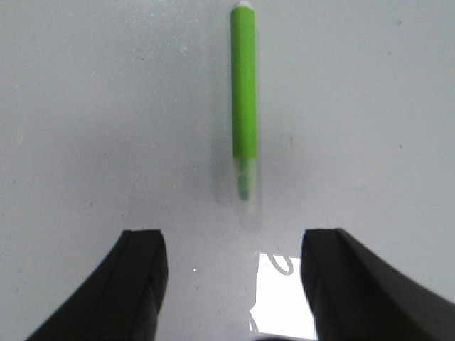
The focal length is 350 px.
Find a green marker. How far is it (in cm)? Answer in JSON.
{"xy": [242, 20], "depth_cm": 23.0}
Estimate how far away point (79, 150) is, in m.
0.233
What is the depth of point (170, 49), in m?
0.237
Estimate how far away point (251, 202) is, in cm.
23.1
